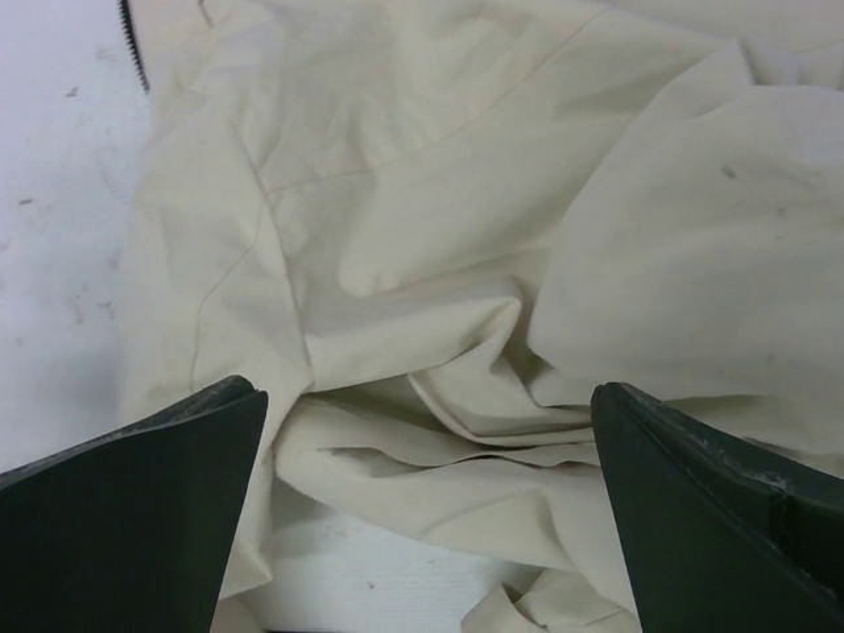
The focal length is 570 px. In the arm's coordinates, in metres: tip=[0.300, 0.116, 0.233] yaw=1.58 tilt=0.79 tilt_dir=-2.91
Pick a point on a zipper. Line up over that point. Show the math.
Zipper: pixel (132, 40)
Where the gripper would land: (493, 321)
Gap right in the image ≈ -0.271 m
Gap up in the image ≈ 0.187 m
Image right, in the arm's axes = (cos(yaw), sin(yaw)) = (cos(1.58), sin(1.58)) = (-0.009, 1.000)
Image up, in the arm's axes = (-sin(yaw), cos(yaw)) = (-1.000, -0.009)
Move = gap right · image right + gap up · image up = -0.271 · (-0.009, 1.000) + 0.187 · (-1.000, -0.009) = (-0.185, -0.273) m
Target = tip + move = (0.300, 0.116) + (-0.185, -0.273) = (0.115, -0.157) m
Length of the move = √((-0.185)² + (-0.273)²) = 0.330 m
Lined up before moving (within 0.02 m)? 0.330 ≥ 0.02, so no
